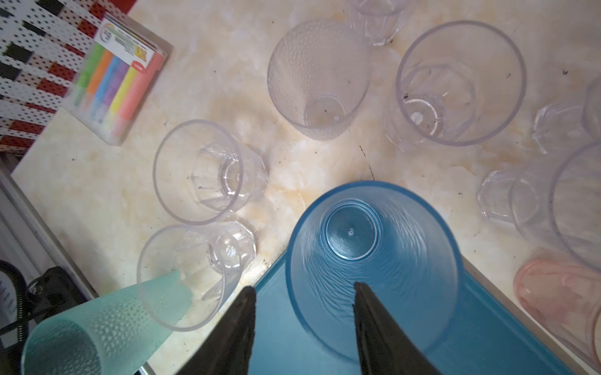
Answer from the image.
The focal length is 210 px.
Q1. How much more forward travel do the fingers need to be level with the dark teal tray at (489, 345)?
A1. Ignoring sideways offset, the dark teal tray at (489, 345) is ahead of the fingertips along the gripper's pointing direction by 0.061 m.

Q2. how much up/down does the arm need to go, in the tool frame, to face the dark teal tray at (489, 345) straight on
A2. In the end effector frame, the vertical misalignment between the approach axis and the dark teal tray at (489, 345) is 0.144 m down.

Q3. hmm, the dark teal tray at (489, 345)... left of my hand or right?
A3. To reach the dark teal tray at (489, 345), the hand has to go right.

